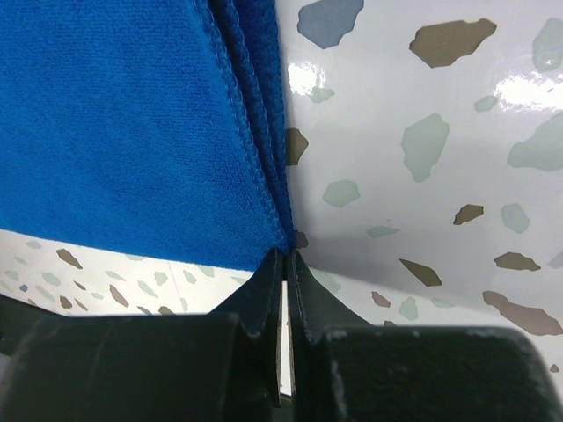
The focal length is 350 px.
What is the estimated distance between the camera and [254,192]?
0.427 ft

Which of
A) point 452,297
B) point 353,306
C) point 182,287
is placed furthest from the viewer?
point 182,287

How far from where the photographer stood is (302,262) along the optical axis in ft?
0.408

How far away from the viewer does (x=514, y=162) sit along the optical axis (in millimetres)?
99

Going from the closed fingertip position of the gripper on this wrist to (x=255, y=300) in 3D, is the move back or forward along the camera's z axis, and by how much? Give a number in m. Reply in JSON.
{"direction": "back", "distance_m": 0.060}

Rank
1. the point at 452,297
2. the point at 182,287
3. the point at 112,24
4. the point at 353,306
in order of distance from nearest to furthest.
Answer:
the point at 112,24 < the point at 452,297 < the point at 353,306 < the point at 182,287

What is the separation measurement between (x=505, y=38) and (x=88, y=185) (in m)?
0.172

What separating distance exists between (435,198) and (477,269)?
0.033 m

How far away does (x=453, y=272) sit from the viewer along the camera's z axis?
0.419ft

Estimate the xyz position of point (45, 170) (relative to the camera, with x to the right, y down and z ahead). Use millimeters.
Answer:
(-121, -23, 170)

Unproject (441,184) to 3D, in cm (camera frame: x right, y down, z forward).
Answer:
(4.9, -1.0, 11.0)

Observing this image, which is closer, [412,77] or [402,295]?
[412,77]

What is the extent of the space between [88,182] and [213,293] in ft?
0.276

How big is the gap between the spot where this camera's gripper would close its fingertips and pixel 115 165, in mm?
84

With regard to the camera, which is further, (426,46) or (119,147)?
(119,147)

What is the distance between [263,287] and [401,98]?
67 millimetres

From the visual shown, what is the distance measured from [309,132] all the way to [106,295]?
0.201 metres

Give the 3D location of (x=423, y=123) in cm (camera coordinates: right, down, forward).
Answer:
(4.0, -2.7, 10.1)

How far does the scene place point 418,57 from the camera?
92 mm

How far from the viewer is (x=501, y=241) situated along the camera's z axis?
11.4 cm

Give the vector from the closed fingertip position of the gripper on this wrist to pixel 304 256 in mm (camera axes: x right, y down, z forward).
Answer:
(8, -1, 1)

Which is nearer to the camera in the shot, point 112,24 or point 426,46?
point 426,46

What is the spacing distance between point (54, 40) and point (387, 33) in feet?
0.377

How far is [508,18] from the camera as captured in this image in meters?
0.081

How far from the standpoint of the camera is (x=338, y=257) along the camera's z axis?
0.472ft

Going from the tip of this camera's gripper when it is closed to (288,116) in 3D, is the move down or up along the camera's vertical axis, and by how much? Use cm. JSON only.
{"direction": "up", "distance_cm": 5.1}

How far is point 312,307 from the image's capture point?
8.4 cm
